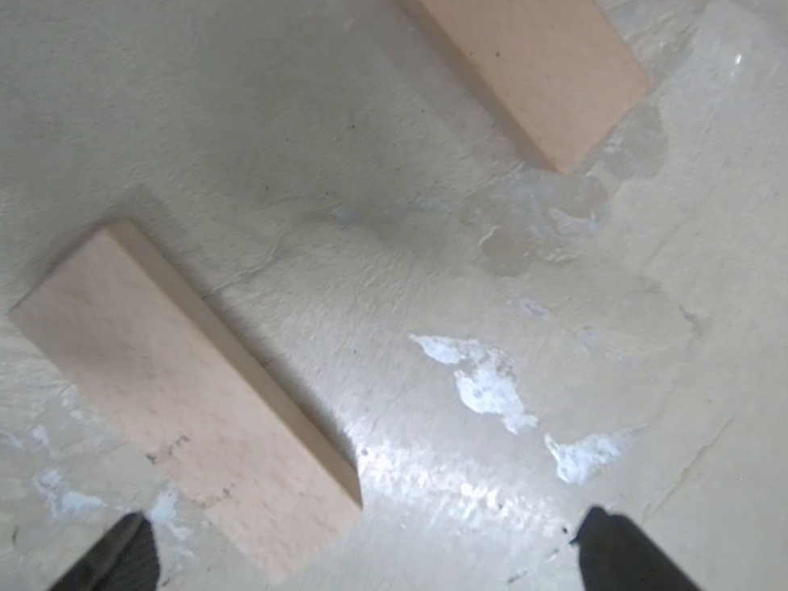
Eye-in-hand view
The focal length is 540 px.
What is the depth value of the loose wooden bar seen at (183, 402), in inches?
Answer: 5.0in
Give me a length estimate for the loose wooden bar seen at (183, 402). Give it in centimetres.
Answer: 8.9cm
